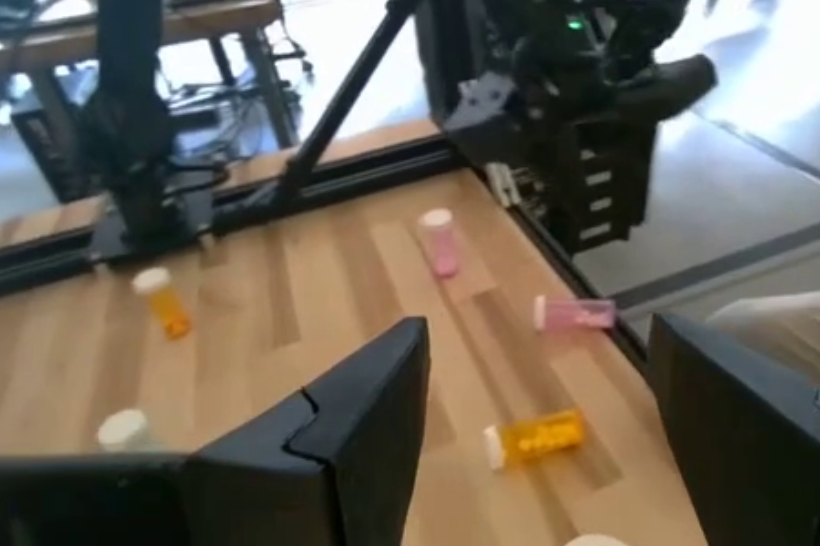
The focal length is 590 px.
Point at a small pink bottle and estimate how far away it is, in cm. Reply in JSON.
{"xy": [438, 239], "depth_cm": 54.0}
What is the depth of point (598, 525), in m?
0.351
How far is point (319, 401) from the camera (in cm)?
7.1
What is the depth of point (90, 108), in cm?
54.3
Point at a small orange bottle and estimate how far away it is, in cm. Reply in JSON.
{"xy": [520, 441], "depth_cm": 38.7}
